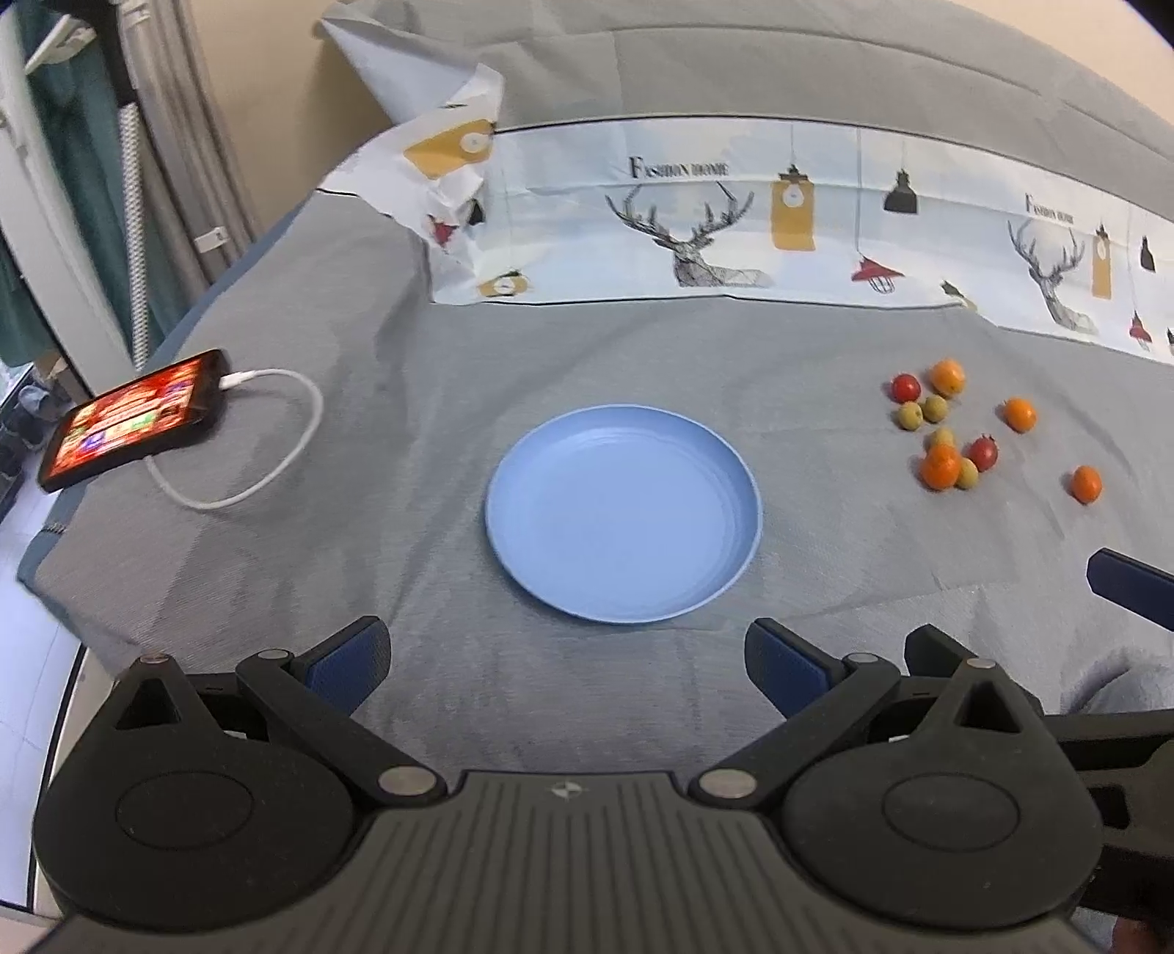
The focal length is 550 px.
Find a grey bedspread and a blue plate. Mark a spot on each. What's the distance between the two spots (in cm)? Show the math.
Grey bedspread: pixel (441, 353), depth: about 53.5 cm
Blue plate: pixel (624, 514), depth: about 40.3 cm
Difference across the image: about 23.4 cm
Depth difference = 53.5 - 40.3 = 13.2 cm
Distance = sqrt(difference across the image^2 + depth difference^2) = sqrt(23.4^2 + 13.2^2) = 26.9 cm
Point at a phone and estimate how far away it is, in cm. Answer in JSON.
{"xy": [133, 423], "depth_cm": 26.1}
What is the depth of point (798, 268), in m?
0.62
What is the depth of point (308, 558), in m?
0.32
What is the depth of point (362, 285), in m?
0.42
